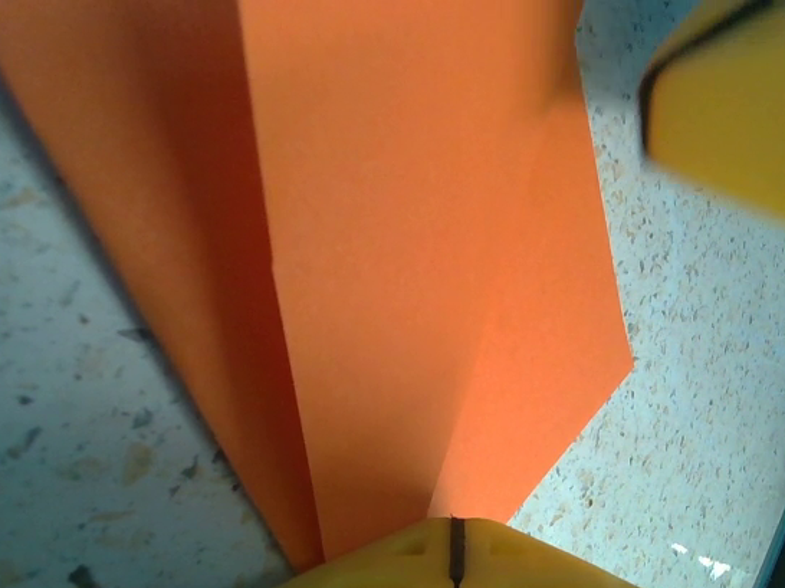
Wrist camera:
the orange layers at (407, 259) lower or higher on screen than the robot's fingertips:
Higher
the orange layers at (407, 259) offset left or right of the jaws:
8 mm left
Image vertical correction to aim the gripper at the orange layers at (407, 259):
Up
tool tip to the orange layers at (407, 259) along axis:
12 mm
